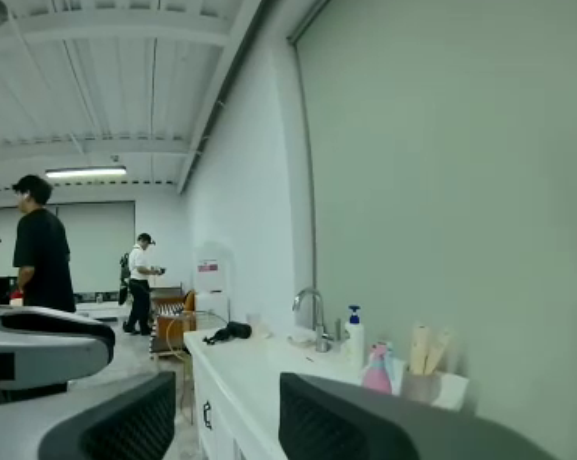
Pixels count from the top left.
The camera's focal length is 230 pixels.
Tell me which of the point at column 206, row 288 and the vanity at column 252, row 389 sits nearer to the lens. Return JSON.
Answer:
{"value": "vanity at column 252, row 389"}
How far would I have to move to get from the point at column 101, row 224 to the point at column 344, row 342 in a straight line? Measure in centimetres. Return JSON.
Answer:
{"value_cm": 484}
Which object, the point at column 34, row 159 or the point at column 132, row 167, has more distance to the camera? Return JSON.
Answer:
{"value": "point at column 132, row 167"}
